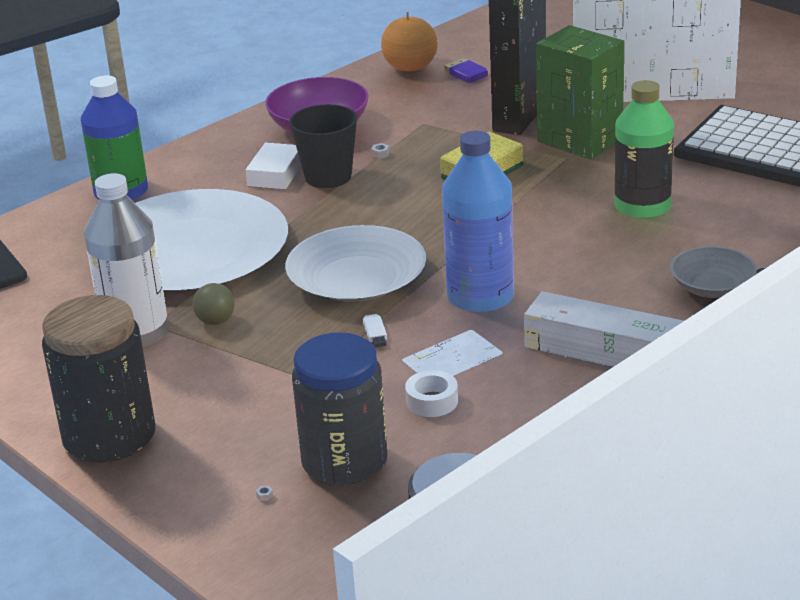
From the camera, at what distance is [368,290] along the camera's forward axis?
1735 mm

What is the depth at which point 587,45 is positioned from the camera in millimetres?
1923

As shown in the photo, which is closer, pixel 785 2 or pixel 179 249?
pixel 179 249

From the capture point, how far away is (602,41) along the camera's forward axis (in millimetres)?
1930

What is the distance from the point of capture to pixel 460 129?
204.7 cm

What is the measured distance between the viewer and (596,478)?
1.302 m

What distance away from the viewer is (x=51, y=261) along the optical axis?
183.2cm

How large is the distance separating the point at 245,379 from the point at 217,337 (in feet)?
0.271

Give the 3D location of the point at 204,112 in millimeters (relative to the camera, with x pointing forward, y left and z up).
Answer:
(3624, 427, 410)

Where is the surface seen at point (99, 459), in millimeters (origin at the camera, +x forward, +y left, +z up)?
(1511, 274, -145)

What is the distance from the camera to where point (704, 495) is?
1436 millimetres

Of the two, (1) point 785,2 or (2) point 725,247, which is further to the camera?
(1) point 785,2

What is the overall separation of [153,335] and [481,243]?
1.127 ft

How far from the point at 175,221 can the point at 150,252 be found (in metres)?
0.250

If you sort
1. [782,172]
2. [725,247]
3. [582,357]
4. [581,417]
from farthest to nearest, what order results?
[782,172] > [725,247] > [582,357] > [581,417]

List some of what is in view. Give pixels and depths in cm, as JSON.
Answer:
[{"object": "plug", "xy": [466, 70], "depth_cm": 216.5}, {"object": "bottle", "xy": [644, 154], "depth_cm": 179.8}]

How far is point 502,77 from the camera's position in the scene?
199.2 cm

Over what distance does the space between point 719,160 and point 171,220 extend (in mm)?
634
